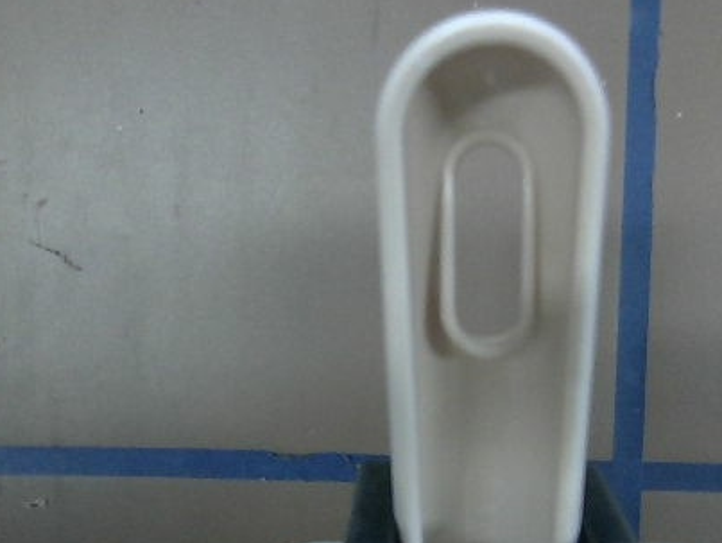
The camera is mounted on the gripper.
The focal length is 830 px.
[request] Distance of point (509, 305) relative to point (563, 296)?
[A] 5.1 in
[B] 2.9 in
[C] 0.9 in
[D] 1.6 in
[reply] A
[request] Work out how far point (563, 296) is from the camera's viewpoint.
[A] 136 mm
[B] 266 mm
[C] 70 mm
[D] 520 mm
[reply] A
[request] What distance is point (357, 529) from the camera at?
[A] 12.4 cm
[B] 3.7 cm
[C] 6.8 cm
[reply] A
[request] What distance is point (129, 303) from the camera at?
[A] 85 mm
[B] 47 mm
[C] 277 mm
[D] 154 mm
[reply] C
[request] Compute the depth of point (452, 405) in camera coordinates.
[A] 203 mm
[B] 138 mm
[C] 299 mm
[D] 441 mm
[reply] B
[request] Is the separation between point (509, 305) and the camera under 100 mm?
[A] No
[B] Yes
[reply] A
